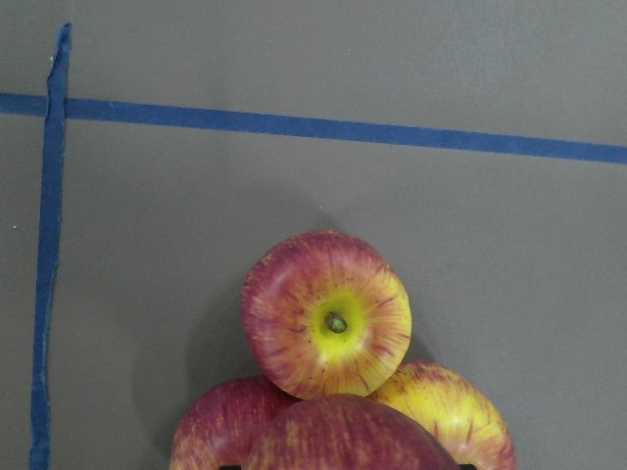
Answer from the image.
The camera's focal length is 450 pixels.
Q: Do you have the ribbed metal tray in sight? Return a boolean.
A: False
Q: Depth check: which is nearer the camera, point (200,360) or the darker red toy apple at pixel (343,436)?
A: The darker red toy apple at pixel (343,436)
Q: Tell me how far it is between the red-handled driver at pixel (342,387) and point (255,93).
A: Red-handled driver not visible
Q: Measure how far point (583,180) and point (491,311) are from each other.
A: Approx. 8.4 cm
